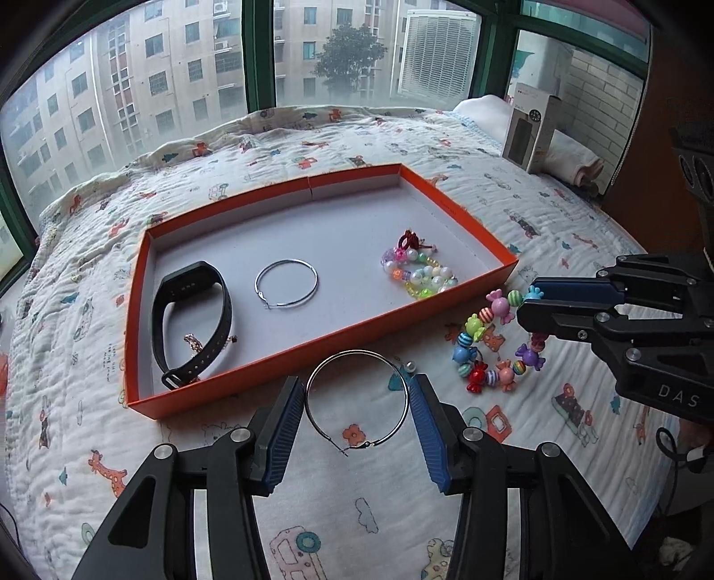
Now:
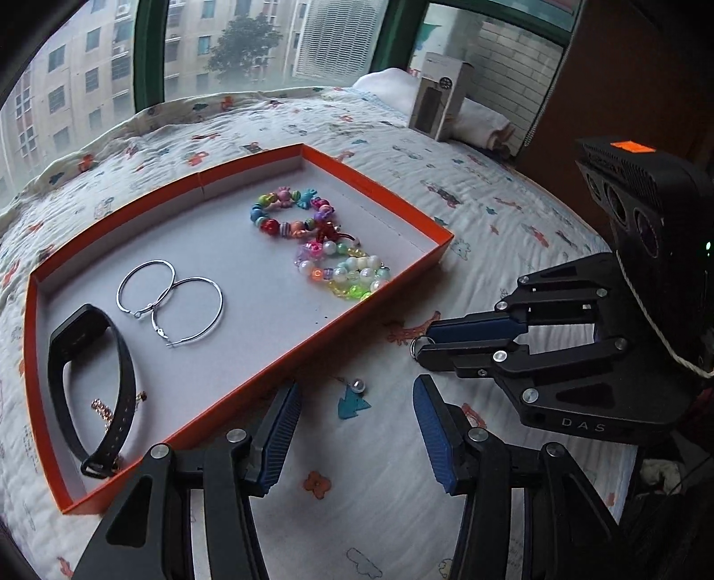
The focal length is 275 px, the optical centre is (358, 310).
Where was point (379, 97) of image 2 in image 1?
[477, 124]
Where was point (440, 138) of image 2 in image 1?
[531, 170]
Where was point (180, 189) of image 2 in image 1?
[291, 188]
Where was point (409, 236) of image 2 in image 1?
[482, 257]
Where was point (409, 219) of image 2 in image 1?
[484, 242]
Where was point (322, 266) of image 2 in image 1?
[403, 268]
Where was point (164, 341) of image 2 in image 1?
[262, 302]
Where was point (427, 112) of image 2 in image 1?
[519, 143]
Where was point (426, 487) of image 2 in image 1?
hidden
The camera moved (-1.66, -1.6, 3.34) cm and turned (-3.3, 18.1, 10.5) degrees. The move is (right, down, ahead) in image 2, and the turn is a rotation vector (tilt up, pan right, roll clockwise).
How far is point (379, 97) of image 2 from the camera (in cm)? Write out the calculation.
In image 1: (477, 124)
Lens distortion: too large to triangulate
Depth ≈ 50.8 cm
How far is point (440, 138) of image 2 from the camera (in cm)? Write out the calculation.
In image 1: (531, 170)
Lens distortion: too large to triangulate
Depth ≈ 44.3 cm
